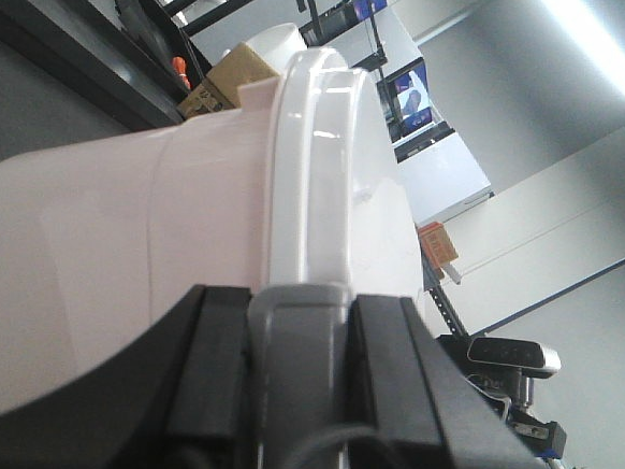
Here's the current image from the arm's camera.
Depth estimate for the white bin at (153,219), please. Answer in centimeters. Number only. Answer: 14.6
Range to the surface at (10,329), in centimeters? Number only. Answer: 15.2
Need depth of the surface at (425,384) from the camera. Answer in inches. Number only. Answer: 3.3
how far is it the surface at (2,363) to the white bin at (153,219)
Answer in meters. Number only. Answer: 0.062
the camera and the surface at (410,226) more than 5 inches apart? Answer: Yes.
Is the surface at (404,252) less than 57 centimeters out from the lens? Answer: Yes.
